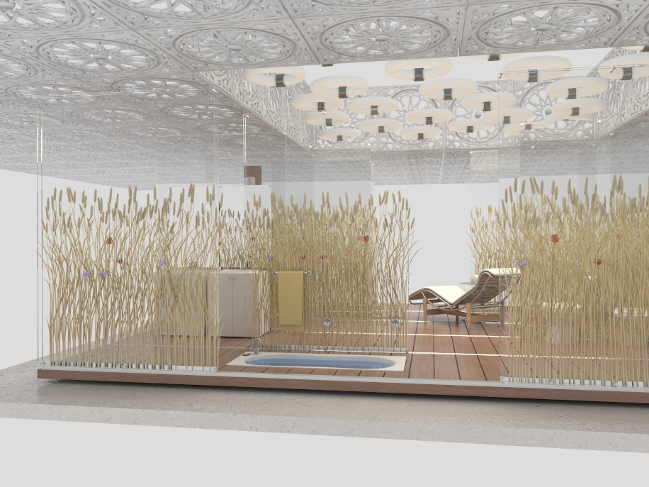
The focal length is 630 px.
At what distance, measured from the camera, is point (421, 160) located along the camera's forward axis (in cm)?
1296

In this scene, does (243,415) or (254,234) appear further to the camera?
(254,234)

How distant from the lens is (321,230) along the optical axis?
6810 millimetres

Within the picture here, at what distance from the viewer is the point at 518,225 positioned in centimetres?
526

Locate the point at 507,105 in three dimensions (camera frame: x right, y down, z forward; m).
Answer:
(1.53, -1.15, 5.27)

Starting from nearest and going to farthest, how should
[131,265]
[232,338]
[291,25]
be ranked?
[291,25] < [131,265] < [232,338]

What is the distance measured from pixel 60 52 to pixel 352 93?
365cm

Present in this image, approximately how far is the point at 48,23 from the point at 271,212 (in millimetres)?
3048

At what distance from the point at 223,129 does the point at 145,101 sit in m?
3.22

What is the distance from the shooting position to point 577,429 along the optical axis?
4.58 meters

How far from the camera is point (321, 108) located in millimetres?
8721

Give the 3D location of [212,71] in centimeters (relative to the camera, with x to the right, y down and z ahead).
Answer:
(-115, -176, 640)

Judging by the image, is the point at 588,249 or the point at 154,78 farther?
the point at 154,78

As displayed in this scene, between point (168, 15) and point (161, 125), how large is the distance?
1.56m

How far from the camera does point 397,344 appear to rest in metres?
6.69

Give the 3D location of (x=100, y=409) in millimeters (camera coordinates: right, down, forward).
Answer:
(-1853, 1373, 5186)

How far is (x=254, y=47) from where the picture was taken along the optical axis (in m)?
5.16

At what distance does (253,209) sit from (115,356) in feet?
7.00

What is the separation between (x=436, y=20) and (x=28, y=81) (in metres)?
4.09

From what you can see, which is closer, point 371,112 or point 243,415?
point 243,415

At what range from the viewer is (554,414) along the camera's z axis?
498 centimetres

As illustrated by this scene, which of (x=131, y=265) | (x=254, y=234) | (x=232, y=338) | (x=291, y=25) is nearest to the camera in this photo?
(x=291, y=25)

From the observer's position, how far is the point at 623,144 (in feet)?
16.8
